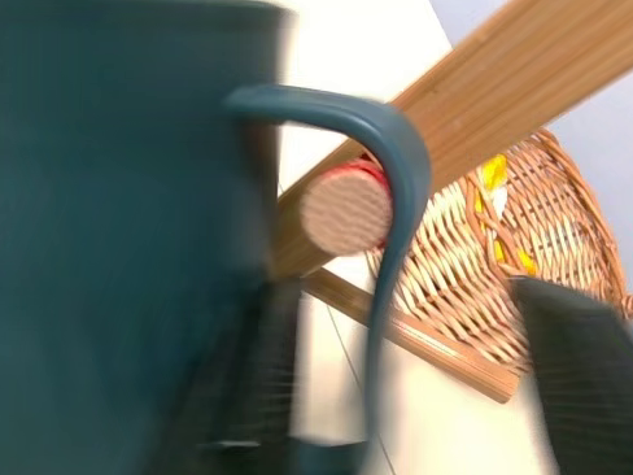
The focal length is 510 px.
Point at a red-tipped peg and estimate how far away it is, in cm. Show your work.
Location: (345, 209)
Edges: (300, 225), (390, 195)
Size in pixels = sqrt((390 - 300)**2 + (225 - 195)**2) = 95 px
Real size ~ 1.6 cm
Depth = focal length * real size / size in pixels = 510 * 1.6 / 95 = 8.6 cm
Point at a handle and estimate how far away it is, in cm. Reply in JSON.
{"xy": [409, 179], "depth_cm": 7.9}
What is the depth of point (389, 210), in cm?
8.4
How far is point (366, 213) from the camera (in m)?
0.085
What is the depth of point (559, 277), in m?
0.382
